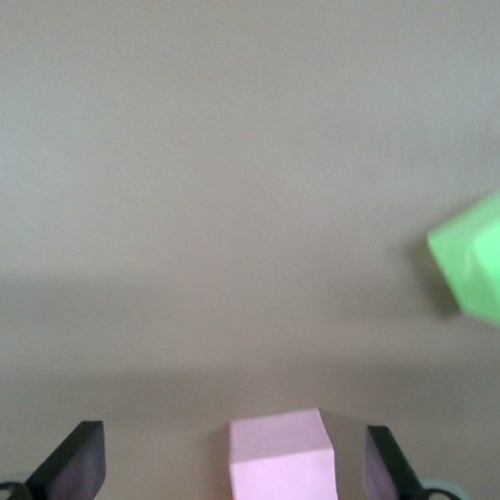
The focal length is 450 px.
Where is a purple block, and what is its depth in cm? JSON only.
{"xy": [280, 454], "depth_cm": 26.2}
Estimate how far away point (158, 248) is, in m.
0.30
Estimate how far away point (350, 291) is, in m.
0.31
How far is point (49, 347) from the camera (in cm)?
30.5
